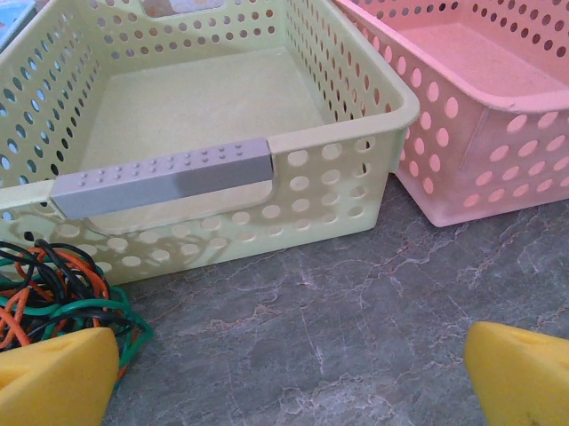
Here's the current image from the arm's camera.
Looking at the image, are the gripper's fingertips to the left or to the right of the green basket at <338, 133>?
A. left B. right
Answer:
A.
Someone wants to drag the pink basket at <471, 133> to the green basket at <338, 133>. Do they drag it right or left in the picture?
A. left B. right
Answer:
A.
which vertical way in the frame should the gripper move to stay clear of the pink basket at <471, 133>?
A. down B. up
Answer:
A.
Does a forward translation of 1.2 inches leave the gripper's fingertips short of the point level with the pink basket at <471, 133>?
A. Yes B. No
Answer:
A.
